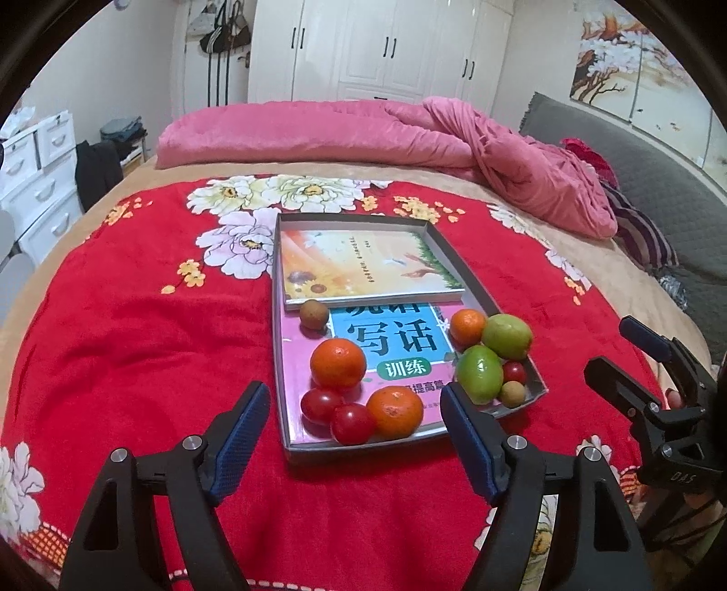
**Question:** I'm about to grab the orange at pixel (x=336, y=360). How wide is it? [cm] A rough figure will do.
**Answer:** ~4 cm

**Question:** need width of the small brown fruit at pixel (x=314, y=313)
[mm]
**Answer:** ~26 mm

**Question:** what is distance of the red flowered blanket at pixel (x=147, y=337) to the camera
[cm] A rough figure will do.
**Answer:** ~21 cm

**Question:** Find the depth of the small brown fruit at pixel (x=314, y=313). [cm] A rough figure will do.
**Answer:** ~24 cm

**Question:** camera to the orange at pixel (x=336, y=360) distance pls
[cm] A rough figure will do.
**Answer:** ~19 cm

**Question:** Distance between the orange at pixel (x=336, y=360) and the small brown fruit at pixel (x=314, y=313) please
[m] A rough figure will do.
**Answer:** ~0.06 m

